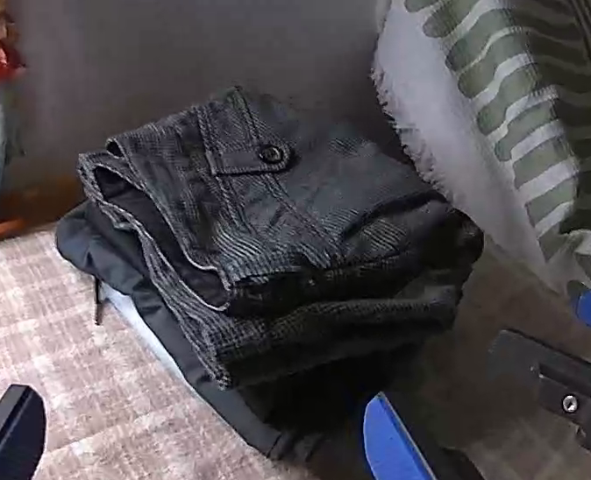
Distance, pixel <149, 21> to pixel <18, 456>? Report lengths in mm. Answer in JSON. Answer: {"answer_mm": 510}
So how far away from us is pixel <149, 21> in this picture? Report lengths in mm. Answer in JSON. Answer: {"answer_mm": 509}
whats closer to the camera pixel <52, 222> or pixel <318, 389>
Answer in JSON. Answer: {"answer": "pixel <318, 389>"}
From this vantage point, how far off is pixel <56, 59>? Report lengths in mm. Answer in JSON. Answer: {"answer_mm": 464}
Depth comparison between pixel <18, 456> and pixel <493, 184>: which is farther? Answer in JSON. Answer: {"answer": "pixel <493, 184>"}
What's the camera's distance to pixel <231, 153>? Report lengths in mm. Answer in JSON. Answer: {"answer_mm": 399}
